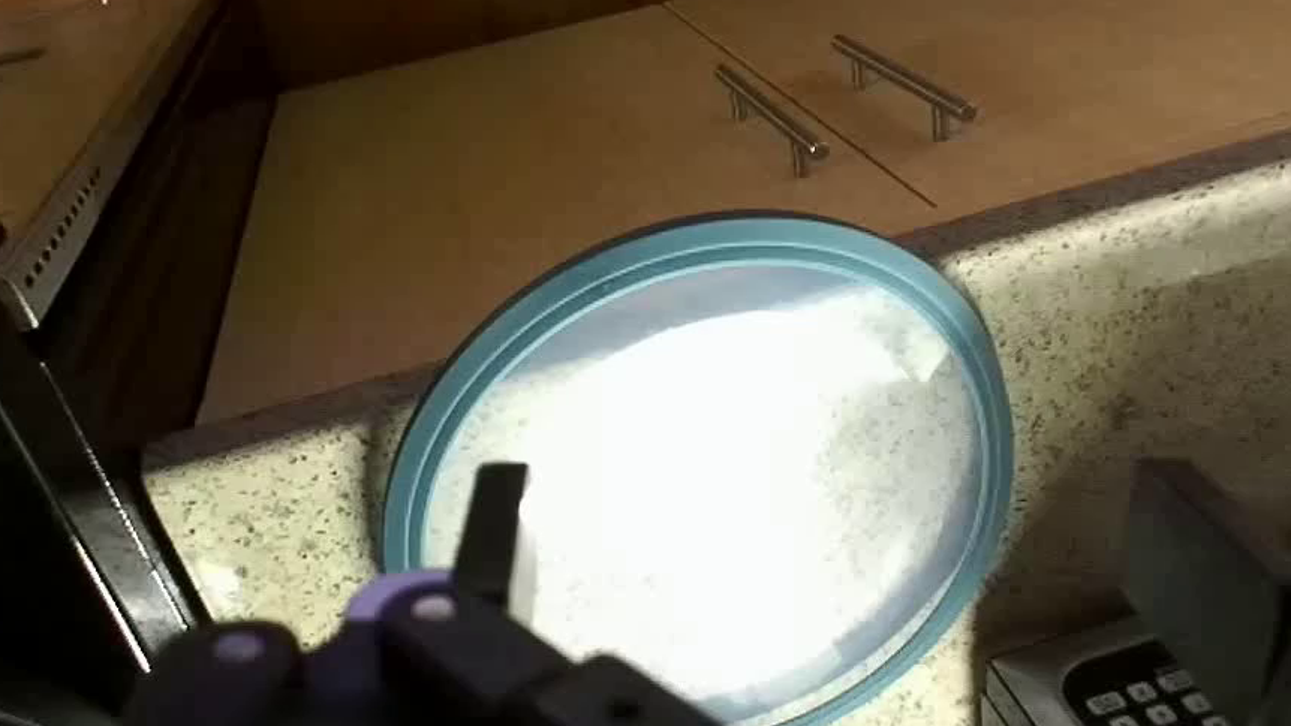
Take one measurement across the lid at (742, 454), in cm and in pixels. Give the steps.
True span ≈ 25.6 cm
Edge pixels: (477, 333), (987, 567)
Span in pixels = √((987 − 477)² + (567 − 333)²) = 561 px
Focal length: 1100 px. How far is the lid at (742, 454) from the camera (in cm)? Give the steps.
Distance = focal length × true span / span in pixels = 1100 × 25.6 / 561 = 50.2 cm
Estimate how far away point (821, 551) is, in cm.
52.9
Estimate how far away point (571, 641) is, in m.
0.52
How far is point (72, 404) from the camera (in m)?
0.41
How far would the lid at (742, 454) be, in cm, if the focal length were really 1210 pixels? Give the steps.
Distance = focal length × true span / span in pixels = 1210 × 25.6 / 561 = 55.2 cm
